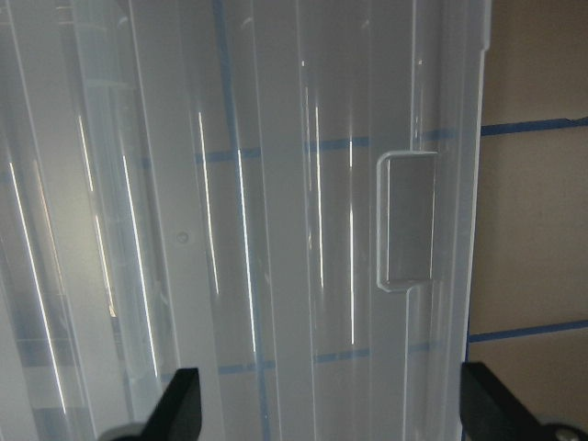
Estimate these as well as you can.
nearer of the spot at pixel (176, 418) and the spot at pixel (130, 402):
the spot at pixel (176, 418)
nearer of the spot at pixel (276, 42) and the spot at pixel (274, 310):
the spot at pixel (276, 42)
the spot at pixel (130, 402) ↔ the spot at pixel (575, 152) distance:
22 inches
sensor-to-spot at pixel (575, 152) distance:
18 inches
